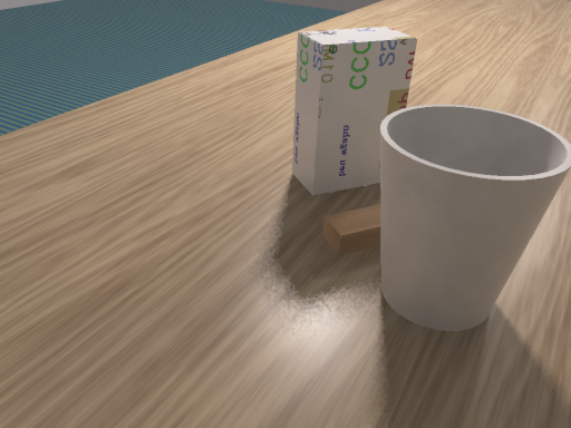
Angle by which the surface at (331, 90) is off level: 90°
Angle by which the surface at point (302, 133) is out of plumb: 0°
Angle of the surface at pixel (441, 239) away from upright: 8°
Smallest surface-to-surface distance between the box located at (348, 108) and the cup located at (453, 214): 7.4cm
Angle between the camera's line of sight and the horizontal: 32°
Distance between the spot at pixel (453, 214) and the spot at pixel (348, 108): 14.5cm
